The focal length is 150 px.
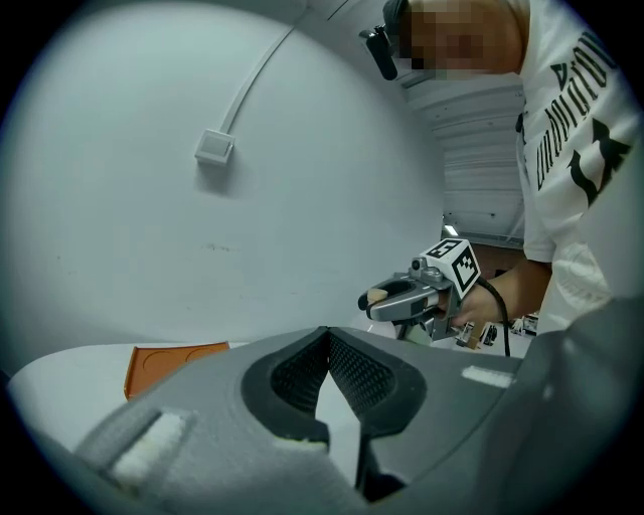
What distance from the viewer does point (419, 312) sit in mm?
186

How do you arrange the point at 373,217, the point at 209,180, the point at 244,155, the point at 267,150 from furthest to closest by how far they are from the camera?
the point at 373,217 → the point at 267,150 → the point at 244,155 → the point at 209,180

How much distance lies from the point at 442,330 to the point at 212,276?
1.857 feet

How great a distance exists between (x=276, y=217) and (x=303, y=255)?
0.17 m

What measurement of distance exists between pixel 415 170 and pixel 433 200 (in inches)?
18.98

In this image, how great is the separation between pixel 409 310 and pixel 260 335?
520 millimetres

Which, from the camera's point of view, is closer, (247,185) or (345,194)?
(247,185)

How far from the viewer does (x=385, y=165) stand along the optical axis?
772 millimetres

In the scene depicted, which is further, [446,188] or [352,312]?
[446,188]

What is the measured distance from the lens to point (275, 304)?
0.52 metres

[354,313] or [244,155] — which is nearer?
[244,155]

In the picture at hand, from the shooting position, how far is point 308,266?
22.86 inches

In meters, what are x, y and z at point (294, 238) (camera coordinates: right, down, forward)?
(-0.103, -0.059, 0.532)

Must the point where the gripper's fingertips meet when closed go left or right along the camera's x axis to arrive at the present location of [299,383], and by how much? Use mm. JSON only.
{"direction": "left", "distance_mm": 21}

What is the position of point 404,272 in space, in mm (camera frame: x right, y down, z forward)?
(600, 125, 1052)

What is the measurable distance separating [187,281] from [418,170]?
1.54m

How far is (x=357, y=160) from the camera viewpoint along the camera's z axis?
0.65 m

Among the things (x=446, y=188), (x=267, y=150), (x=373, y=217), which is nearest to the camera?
(x=267, y=150)

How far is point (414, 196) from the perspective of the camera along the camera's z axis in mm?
1010

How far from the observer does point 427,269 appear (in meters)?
0.23

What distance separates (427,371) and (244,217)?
0.50 metres

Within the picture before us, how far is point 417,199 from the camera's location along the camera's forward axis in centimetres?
104.7

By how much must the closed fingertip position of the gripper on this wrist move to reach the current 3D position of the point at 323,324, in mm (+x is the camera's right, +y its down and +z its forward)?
(-8, 269, 560)

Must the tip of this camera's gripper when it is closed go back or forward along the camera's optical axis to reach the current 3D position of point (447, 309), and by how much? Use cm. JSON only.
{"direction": "forward", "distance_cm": 7.8}

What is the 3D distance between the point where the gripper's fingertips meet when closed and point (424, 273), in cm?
19.4

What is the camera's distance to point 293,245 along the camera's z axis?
0.53 meters

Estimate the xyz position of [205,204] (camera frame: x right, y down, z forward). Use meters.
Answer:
(-0.332, -0.143, 0.355)
